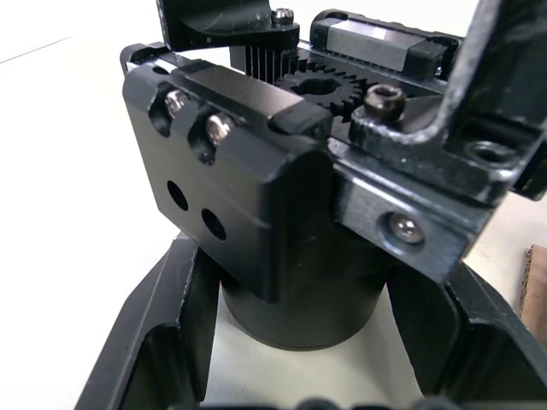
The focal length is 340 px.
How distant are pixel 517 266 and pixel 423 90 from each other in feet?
0.28

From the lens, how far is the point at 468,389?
0.202 ft

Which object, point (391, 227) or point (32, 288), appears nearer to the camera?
point (391, 227)

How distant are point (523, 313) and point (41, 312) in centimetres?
14.0

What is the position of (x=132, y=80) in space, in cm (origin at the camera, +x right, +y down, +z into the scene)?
(-2.6, -2.3, 6.2)

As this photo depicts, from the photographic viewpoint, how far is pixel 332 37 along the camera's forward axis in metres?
0.07

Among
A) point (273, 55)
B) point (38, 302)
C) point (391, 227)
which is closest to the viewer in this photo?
point (391, 227)

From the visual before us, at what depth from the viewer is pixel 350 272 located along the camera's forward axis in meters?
0.06

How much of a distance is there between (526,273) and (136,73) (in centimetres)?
12.5

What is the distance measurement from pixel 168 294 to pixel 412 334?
0.177 feet

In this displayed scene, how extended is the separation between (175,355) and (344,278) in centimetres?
3.4

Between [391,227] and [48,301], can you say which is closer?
[391,227]

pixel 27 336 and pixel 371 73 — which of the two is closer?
pixel 371 73

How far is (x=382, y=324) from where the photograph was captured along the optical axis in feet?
0.31

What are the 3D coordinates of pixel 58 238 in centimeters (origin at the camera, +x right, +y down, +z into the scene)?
(-7.3, 1.2, 11.2)

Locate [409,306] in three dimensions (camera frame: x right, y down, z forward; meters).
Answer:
(0.031, 0.024, 0.076)

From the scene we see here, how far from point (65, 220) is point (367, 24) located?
0.374 feet

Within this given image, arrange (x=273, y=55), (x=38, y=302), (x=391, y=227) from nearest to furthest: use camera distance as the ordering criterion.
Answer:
(x=391, y=227) → (x=273, y=55) → (x=38, y=302)

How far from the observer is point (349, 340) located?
9.0 centimetres

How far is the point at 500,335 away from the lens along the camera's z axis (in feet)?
0.19

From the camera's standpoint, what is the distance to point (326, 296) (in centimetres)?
6.9

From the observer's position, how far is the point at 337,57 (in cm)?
7.3

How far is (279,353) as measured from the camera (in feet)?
0.29
